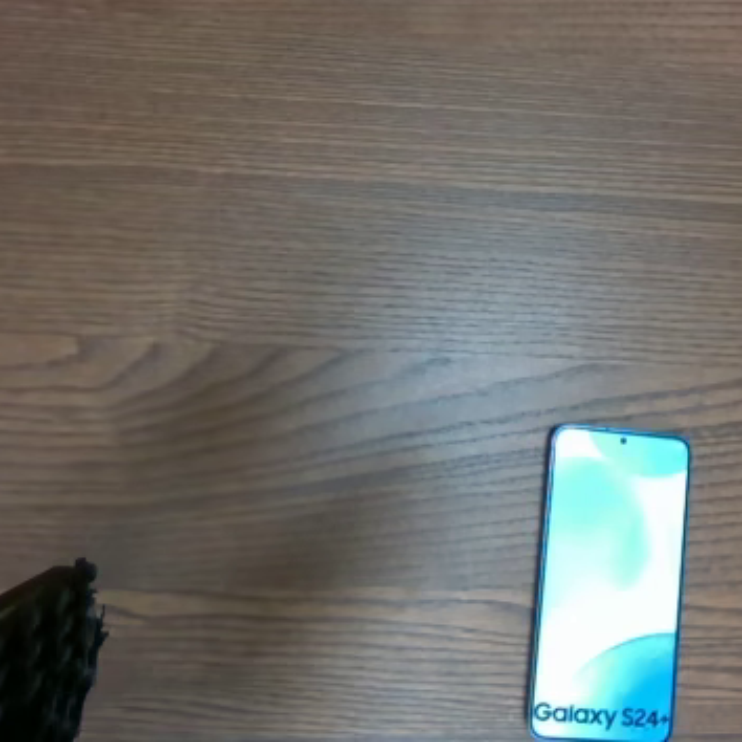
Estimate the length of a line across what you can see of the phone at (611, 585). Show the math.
Physical span ≈ 7.4 cm
Endpoints: (540, 581), (680, 590)
Apparent span = √((680 - 540)² + (590 - 581)²) = 140 px
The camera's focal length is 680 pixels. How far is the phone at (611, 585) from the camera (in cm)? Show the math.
Depth = focal length · physical span / apparent span = 680 · 7.4 / 140 = 35.9 cm
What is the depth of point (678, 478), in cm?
35.4
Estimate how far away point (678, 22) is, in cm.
38.5
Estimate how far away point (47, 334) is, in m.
0.336
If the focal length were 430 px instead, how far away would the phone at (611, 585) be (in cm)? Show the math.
Depth = focal length · physical span / apparent span = 430 · 7.4 / 140 = 22.7 cm
